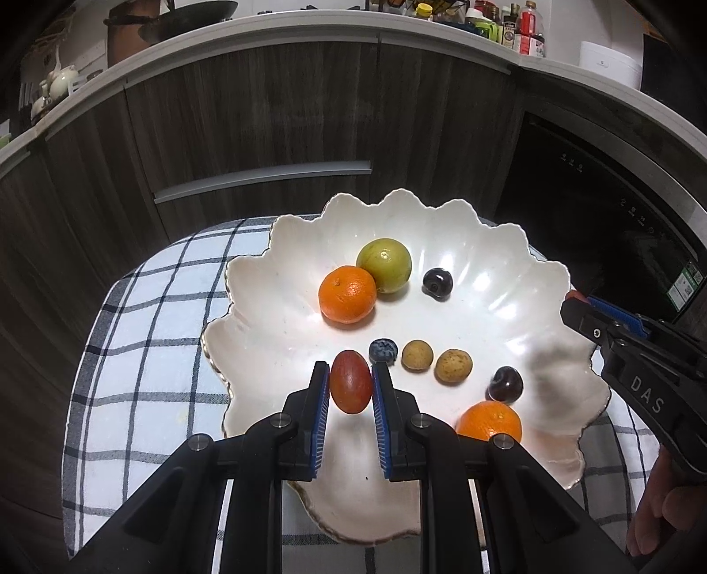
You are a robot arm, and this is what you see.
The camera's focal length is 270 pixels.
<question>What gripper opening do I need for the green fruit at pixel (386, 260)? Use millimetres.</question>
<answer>45 millimetres</answer>
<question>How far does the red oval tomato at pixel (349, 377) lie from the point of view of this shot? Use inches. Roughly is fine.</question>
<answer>4 inches</answer>
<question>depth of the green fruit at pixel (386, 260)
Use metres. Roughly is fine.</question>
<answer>0.21 metres</answer>
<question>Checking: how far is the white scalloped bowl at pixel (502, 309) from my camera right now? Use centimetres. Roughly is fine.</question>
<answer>22 centimetres</answer>
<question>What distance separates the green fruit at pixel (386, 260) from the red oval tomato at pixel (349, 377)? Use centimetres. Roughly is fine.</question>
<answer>12 centimetres</answer>
